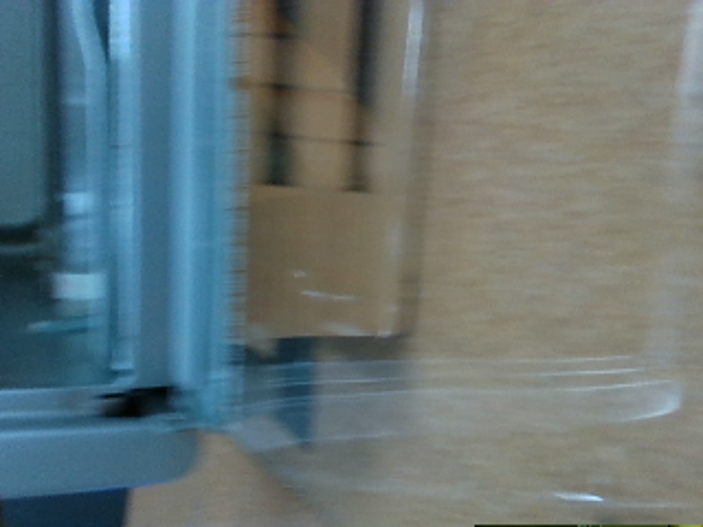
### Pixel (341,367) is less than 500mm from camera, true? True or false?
true

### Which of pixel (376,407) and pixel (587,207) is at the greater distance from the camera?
pixel (376,407)

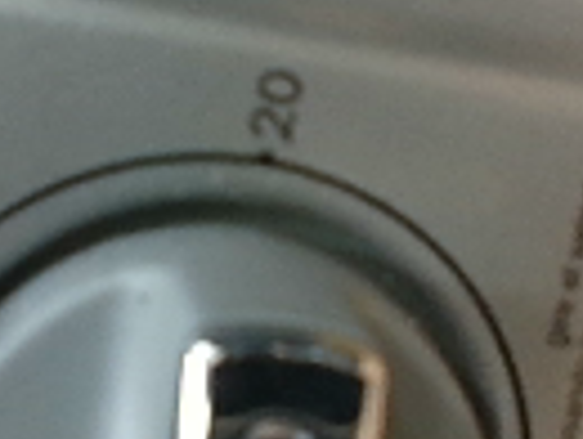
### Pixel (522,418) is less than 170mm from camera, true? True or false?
true

